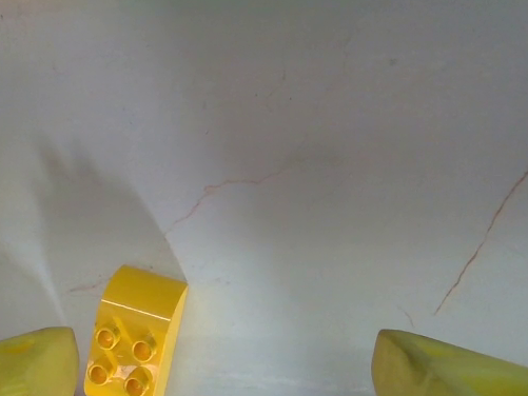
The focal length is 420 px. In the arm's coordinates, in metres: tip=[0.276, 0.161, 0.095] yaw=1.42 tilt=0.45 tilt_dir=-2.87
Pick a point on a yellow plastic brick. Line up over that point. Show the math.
Yellow plastic brick: at (139, 316)
Where the gripper would land: (263, 271)
Gap right in the image ≈ -0.048 m
Gap up in the image ≈ -0.017 m
Image right, in the arm's axes = (cos(yaw), sin(yaw)) = (cos(1.42), sin(1.42)) = (0.150, 0.989)
Image up, in the arm's axes = (-sin(yaw), cos(yaw)) = (-0.989, 0.150)
Move = gap right × image right + gap up × image up = -0.048 × (0.150, 0.989) + (-0.017) × (-0.989, 0.150) = (0.010, -0.050) m
New position = tip + move = (0.276, 0.161) + (0.010, -0.050) = (0.286, 0.111) m
Length of the move = √(0.010² + (-0.050)²) = 0.051 m
Lined up already (within 0.02 m)? 0.051 ≥ 0.02, so no
